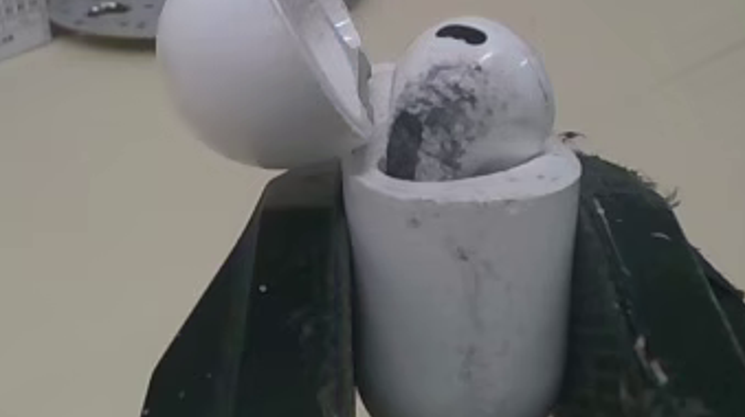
the earbud span across = 1.4 cm
